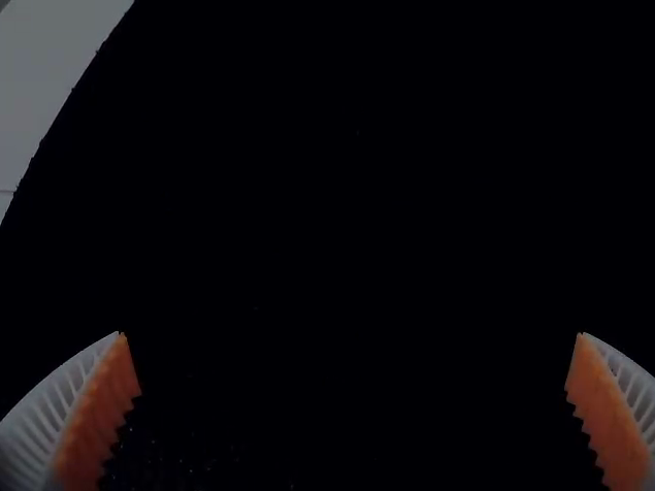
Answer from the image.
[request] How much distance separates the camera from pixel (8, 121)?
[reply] The depth is 31.9 centimetres.
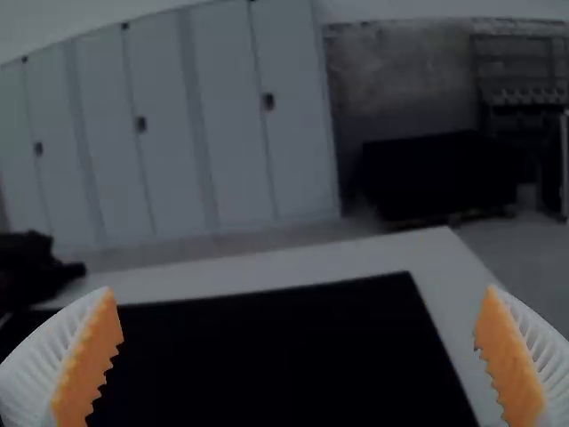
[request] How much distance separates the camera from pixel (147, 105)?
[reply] The depth is 349.1 centimetres.
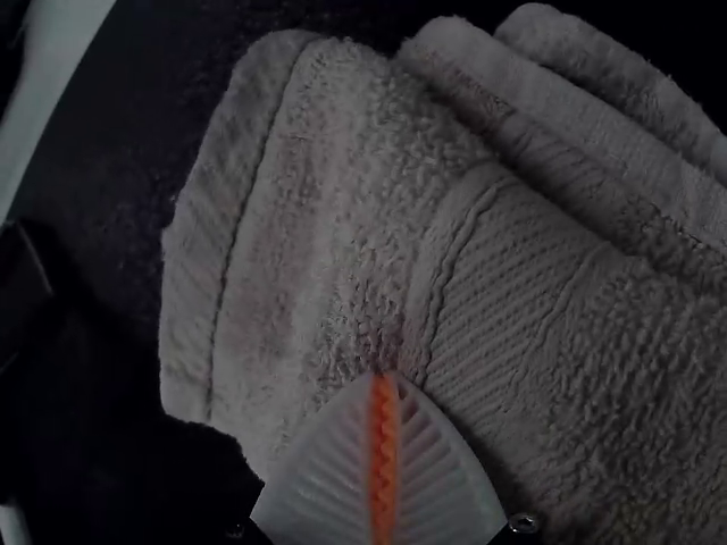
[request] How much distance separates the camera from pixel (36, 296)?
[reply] The depth is 30.3 centimetres.
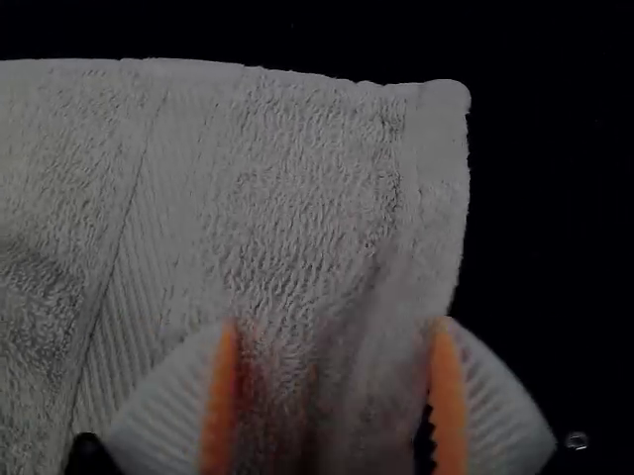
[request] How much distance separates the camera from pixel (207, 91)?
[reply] The depth is 14.5 centimetres.
